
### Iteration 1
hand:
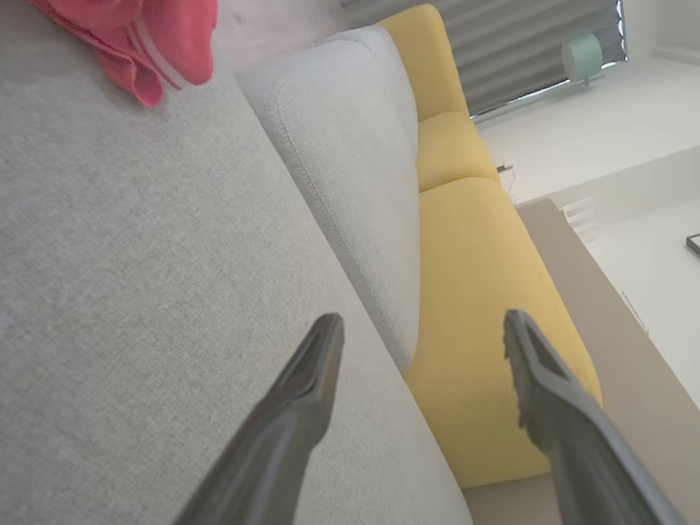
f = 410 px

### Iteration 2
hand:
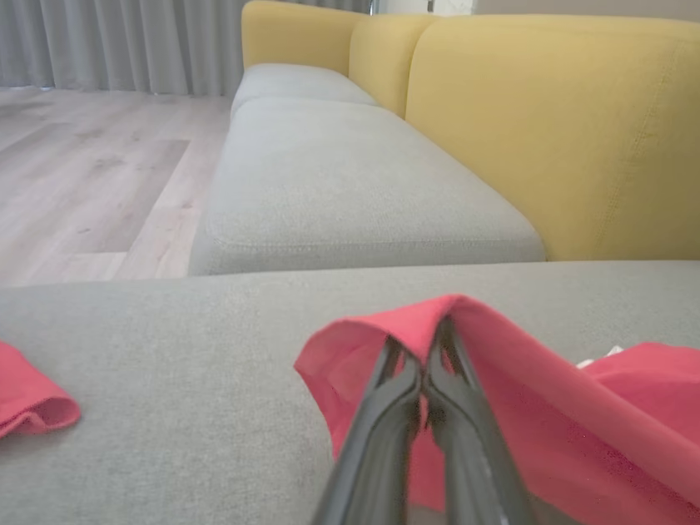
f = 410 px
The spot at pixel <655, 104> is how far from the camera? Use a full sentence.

In this image, the depth of the spot at pixel <655, 104> is roughly 52.5cm.

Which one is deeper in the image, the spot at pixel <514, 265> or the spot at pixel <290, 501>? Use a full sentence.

Of the spot at pixel <290, 501> and the spot at pixel <514, 265>, the camera is farther from the spot at pixel <514, 265>.

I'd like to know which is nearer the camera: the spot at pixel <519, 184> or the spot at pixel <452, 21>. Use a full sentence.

Of the two, the spot at pixel <519, 184> and the spot at pixel <452, 21>, the one nearest the camera is the spot at pixel <519, 184>.

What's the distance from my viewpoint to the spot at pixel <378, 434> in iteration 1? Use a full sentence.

The camera is separated from the spot at pixel <378, 434> in iteration 1 by 38.0cm.

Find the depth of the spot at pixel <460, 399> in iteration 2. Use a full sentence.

The distance from the camera to the spot at pixel <460, 399> in iteration 2 is 7.3cm.

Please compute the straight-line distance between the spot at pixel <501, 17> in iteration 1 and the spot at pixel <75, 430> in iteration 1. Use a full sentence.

In the real scene, the spot at pixel <501, 17> in iteration 1 and the spot at pixel <75, 430> in iteration 1 are separated by 394.3cm, point to point.

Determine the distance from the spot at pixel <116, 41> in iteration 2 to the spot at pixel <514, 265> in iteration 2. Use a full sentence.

distance from the spot at pixel <116, 41> in iteration 2 to the spot at pixel <514, 265> in iteration 2 is roughly 375.1cm

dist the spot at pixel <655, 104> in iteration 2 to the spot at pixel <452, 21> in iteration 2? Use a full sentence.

The spot at pixel <452, 21> in iteration 2 lies at a distance from the spot at pixel <655, 104> in iteration 2 of about 91.0cm.

